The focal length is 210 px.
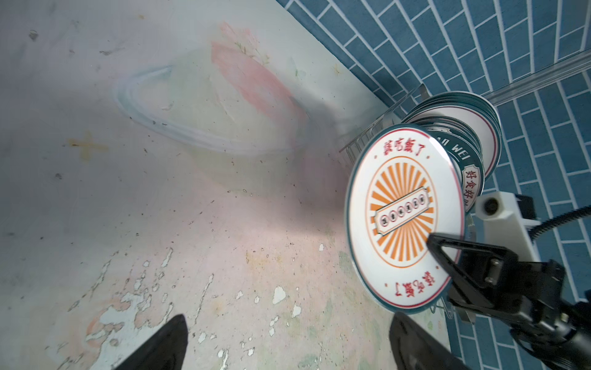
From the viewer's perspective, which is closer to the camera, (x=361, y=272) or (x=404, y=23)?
(x=361, y=272)

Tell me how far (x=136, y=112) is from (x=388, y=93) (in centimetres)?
67.1

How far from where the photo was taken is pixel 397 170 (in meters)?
0.216

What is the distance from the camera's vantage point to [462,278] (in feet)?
0.692

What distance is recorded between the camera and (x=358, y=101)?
1.659 feet

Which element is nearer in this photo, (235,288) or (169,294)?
(169,294)

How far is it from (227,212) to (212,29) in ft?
0.738

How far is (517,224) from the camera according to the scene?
8.86 inches

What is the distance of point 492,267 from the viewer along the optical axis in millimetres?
212

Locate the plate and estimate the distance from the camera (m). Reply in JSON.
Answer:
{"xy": [402, 217], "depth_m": 0.222}

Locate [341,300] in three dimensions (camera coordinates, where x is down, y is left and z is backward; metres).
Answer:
(0.146, -0.086, -0.331)

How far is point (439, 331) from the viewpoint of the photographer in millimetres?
567

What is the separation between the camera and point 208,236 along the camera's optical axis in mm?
218

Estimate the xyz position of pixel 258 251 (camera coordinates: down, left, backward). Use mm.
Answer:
(56, 35, -252)

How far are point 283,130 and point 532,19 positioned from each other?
1.969ft

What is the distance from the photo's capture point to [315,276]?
306mm

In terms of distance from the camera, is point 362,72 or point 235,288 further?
point 362,72

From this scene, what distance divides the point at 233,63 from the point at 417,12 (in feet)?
1.345
